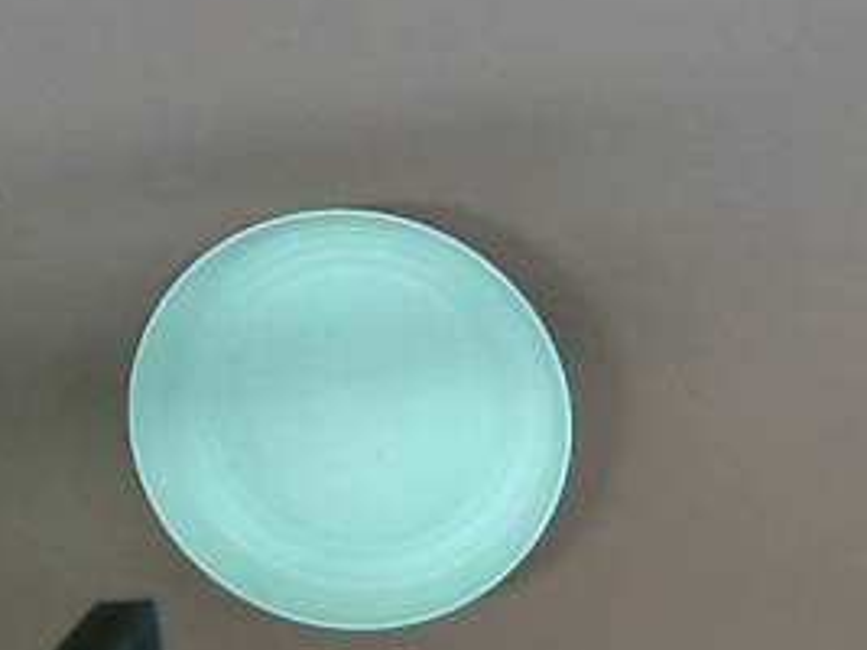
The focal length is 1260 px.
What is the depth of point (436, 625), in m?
0.68
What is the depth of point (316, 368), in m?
0.64
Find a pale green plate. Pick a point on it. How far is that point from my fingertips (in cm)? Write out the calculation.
Where the fingertips would meet: at (535, 619), depth ~ 16.4 cm
Pale green plate: at (345, 401), depth ~ 64.6 cm
Forward = object depth - fingertip depth = 64.6 - 16.4 = 48.2 cm
Right of the fingertips ~ -12.9 cm
Down from the fingertips ~ 6.4 cm
Straight-line distance = sqrt(forward**2 + right**2 + down**2) = sqrt(48.2**2 + (-12.9)**2 + 6.4**2) = 50.3 cm
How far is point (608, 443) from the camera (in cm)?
65.6
